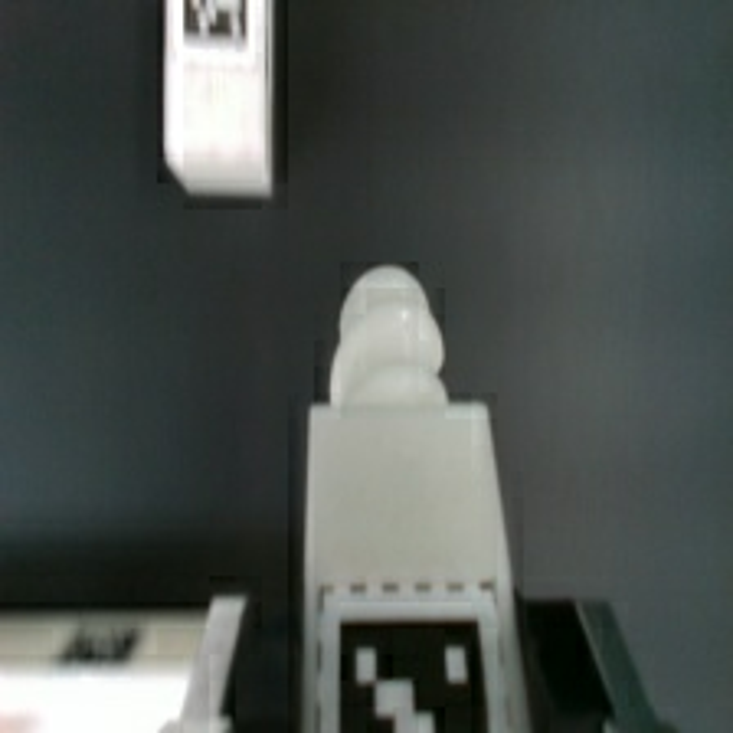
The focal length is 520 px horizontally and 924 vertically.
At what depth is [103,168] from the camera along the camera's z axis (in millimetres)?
187

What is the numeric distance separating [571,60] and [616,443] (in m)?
0.088

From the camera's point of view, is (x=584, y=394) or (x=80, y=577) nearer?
(x=80, y=577)

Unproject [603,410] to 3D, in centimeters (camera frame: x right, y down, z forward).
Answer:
(9.3, 1.1, 20.8)

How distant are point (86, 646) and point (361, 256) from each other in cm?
12.1

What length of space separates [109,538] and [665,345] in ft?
0.718

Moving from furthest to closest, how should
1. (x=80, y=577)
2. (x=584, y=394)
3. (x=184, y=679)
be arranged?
1. (x=584, y=394)
2. (x=80, y=577)
3. (x=184, y=679)

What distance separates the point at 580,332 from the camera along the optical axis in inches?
8.14

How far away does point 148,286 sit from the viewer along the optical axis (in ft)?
0.619

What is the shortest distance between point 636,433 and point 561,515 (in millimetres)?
36

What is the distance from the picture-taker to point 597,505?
0.208 m

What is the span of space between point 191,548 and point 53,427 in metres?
0.054

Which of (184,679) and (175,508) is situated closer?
(184,679)

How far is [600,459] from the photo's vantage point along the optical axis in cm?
20.8

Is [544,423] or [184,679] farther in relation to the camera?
[544,423]

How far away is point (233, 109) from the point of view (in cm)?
16.2

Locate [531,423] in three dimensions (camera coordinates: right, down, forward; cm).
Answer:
(6.3, 1.4, 20.5)

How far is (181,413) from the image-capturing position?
19.0cm

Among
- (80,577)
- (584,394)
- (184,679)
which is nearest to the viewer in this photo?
(184,679)

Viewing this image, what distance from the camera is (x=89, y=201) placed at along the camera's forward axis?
7.33 inches

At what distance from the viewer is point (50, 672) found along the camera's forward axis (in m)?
0.163

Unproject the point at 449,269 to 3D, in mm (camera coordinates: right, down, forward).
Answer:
(30, -20, 201)

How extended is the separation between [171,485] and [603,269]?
17.3 cm
